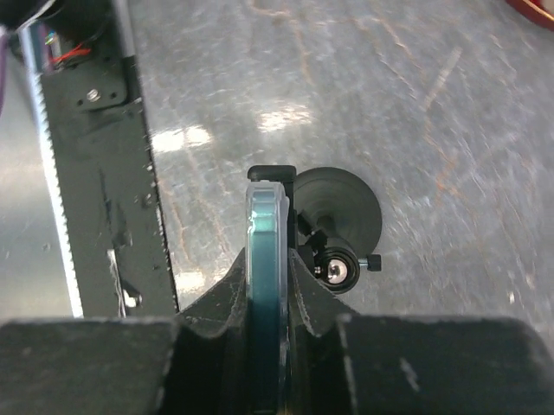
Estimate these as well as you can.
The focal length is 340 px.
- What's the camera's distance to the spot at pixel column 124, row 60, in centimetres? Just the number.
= 36.9
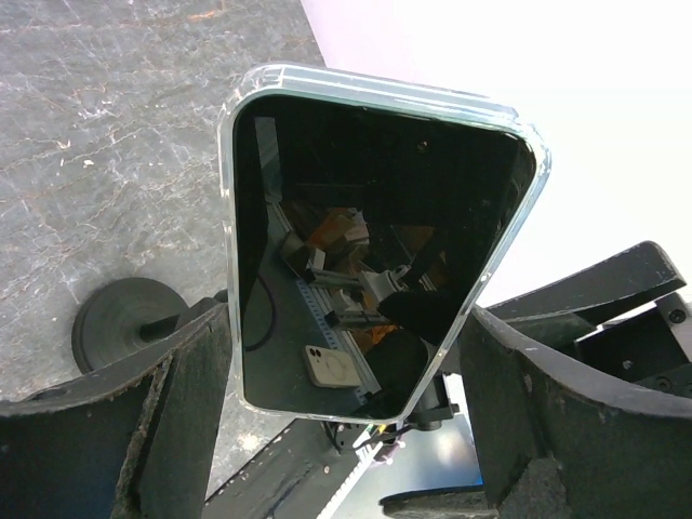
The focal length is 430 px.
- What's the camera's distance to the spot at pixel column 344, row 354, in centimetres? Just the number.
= 15.6
